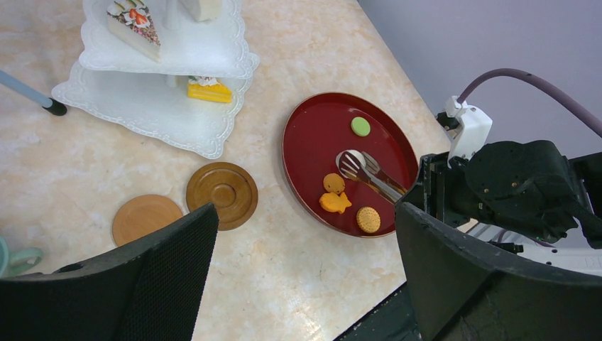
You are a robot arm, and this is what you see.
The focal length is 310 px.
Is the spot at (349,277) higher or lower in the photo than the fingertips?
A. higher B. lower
B.
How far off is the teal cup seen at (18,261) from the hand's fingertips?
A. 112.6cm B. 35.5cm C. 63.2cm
B.
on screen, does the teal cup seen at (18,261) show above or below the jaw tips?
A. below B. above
A.
